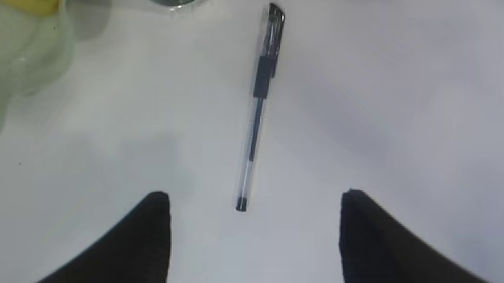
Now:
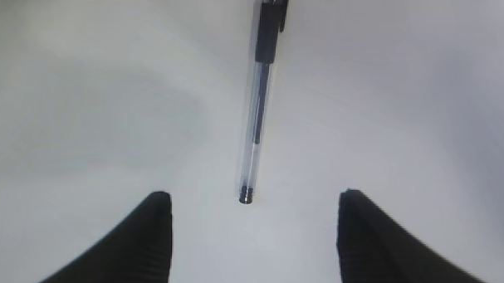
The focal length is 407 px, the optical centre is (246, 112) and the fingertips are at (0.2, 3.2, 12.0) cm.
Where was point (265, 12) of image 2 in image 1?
[261, 62]
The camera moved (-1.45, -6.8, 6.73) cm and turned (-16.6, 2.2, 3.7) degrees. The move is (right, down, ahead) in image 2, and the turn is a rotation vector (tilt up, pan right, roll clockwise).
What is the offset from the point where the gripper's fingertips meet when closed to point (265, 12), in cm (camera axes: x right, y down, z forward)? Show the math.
Same point in image 1: (261, 62)
Lens distortion: small
With the camera's turn undone = (261, 62) rotated by (16.6, -2.2, -3.7) degrees = (238, -66)
Shift in y = -66 - 12 = -78 px
Pixels from centre = -66 - 112 = -178 px
Depth = (focal length * move down - pixels from centre * move ahead) / shift = (407 * (-6.8) - (-178) * 6.73) / (-78) = (-2767.6 - (-1197.94)) / (-78) = -1569.66 / (-78) = 20.1 cm
Right of the camera = (x - centre x) * depth / focal length = (265 - 246) * 20.1 / 407 = 0.9 cm
Down from the camera = (y - centre y) * depth / focal length = (12 - 112) * 20.1 / 407 = -4.9 cm
Offset = (right, down, depth) - fingertips = (0.9, -4.9, 20.1) - (0.2, 3.2, 12.0) = (0.7, -8.1, 8.1) cm
Would the fingertips close on that exact spot? no
